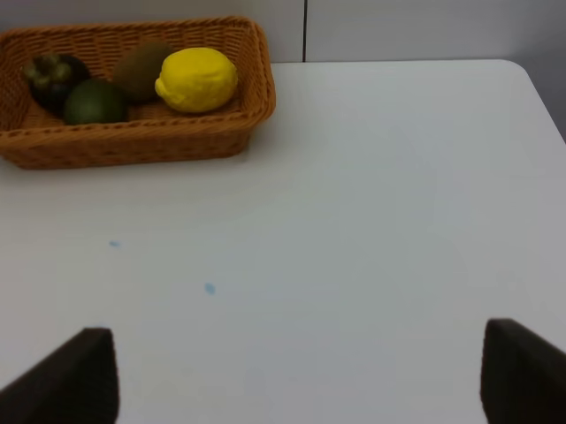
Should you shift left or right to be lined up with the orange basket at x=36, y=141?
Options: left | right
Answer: left
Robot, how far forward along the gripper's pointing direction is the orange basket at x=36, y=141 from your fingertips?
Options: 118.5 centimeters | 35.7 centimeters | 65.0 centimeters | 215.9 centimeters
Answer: 35.7 centimeters
